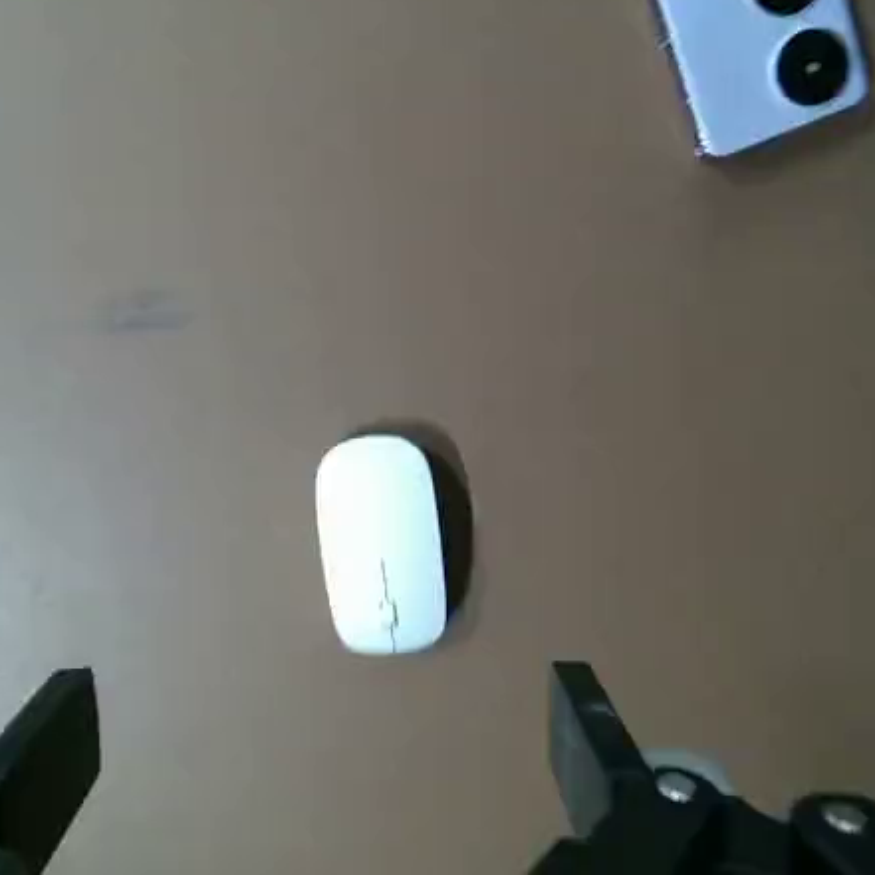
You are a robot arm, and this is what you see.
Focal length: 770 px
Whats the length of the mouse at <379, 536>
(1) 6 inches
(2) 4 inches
(2)
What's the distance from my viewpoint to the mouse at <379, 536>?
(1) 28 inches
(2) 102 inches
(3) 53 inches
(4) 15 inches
(4)
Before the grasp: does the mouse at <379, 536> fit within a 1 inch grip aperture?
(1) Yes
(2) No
(2)
